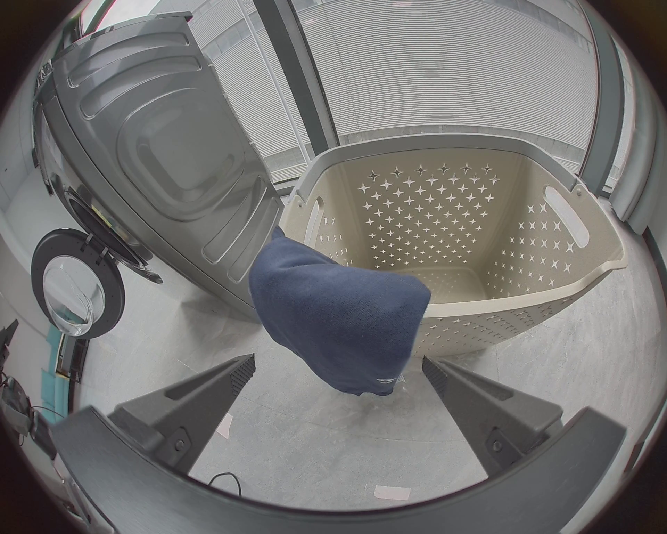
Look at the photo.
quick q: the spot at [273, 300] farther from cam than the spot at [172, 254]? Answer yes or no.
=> No.
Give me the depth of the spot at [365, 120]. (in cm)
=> 65.0
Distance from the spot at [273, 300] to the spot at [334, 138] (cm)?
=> 83.3
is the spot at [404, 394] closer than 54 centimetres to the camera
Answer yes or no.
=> Yes.
